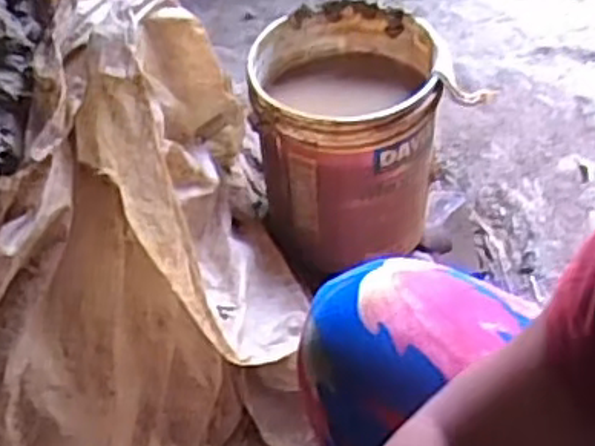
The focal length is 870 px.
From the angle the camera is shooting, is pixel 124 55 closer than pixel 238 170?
Yes

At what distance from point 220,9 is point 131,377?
69.5 cm

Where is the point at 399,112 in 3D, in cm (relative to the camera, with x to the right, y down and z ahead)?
(8.3, -9.0, 71.4)

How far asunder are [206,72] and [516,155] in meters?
0.438

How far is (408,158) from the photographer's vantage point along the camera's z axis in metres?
0.757

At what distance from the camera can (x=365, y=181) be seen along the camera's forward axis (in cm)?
75.6

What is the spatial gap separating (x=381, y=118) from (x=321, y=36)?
0.499 feet

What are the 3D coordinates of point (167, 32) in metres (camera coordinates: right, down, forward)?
(-0.092, -0.135, 0.622)

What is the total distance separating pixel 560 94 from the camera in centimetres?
100.6

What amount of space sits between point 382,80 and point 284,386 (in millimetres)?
306

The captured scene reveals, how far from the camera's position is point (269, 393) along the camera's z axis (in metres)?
0.787

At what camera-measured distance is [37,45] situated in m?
0.532

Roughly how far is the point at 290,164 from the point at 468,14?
18.80 inches

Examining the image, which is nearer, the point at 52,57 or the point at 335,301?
the point at 335,301

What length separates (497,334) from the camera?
43.5 cm

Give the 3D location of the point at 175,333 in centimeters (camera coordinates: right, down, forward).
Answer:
(-9.6, 8.7, 68.5)

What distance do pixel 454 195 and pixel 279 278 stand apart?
26.6 centimetres

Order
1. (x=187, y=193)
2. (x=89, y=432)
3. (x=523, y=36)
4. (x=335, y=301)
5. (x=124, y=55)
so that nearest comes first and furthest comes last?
(x=335, y=301) → (x=124, y=55) → (x=89, y=432) → (x=187, y=193) → (x=523, y=36)

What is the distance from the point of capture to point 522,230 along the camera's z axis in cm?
93.4

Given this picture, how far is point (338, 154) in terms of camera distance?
73.1 centimetres

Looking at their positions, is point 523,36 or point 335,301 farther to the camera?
point 523,36

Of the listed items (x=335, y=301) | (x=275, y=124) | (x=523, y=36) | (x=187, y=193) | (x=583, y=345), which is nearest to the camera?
(x=583, y=345)

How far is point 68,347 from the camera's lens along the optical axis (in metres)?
0.563
